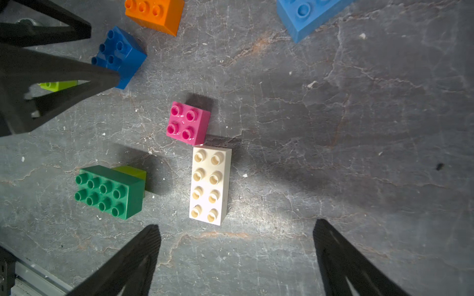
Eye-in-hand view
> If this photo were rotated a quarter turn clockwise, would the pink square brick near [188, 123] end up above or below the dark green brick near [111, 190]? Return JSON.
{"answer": "below"}
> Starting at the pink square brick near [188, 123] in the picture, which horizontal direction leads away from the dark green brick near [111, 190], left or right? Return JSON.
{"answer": "right"}
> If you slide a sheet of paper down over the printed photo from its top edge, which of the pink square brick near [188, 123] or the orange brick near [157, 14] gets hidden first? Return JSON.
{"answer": "the orange brick"}
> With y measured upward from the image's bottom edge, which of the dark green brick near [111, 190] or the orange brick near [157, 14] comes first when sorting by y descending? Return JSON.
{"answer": "the orange brick"}
